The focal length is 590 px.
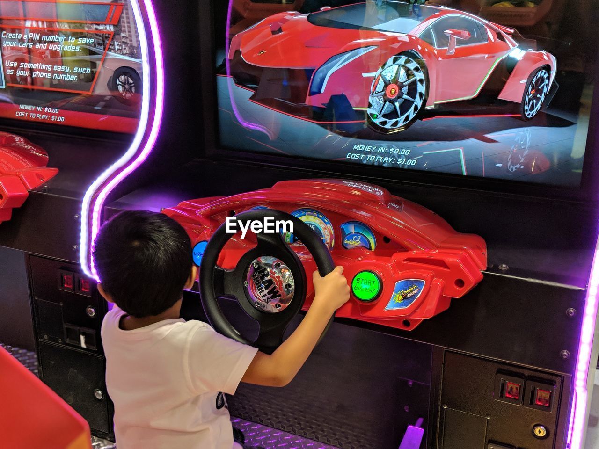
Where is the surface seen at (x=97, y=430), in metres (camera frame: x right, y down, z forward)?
(-0.75, 0.76, 2.16)

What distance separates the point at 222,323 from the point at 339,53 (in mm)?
857

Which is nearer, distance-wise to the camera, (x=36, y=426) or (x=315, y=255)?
(x=36, y=426)

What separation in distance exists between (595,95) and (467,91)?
0.31 m

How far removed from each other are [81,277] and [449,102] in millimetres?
1312

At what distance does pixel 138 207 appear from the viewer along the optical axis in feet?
5.82

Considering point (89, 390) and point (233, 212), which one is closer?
point (233, 212)

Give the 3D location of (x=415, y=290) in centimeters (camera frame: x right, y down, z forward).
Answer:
(27, 15, 136)

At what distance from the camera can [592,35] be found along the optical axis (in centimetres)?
144

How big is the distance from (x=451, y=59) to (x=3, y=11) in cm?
167

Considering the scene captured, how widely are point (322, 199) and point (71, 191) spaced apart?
0.89 metres

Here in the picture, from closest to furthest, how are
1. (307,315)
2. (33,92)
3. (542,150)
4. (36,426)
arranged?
(36,426) < (307,315) < (542,150) < (33,92)

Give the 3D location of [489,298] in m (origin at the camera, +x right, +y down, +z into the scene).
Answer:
(0.44, 0.17, 1.34)

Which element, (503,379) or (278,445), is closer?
(503,379)

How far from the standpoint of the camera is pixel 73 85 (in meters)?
2.15

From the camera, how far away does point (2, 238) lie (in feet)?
6.63

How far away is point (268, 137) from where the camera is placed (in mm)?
1913

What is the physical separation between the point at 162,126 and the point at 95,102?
0.36m

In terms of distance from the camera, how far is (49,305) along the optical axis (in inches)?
82.8

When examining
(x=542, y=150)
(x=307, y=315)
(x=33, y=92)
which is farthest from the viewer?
(x=33, y=92)

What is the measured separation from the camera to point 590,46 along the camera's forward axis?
4.74ft

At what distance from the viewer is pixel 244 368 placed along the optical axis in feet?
3.85

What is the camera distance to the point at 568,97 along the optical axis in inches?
58.8
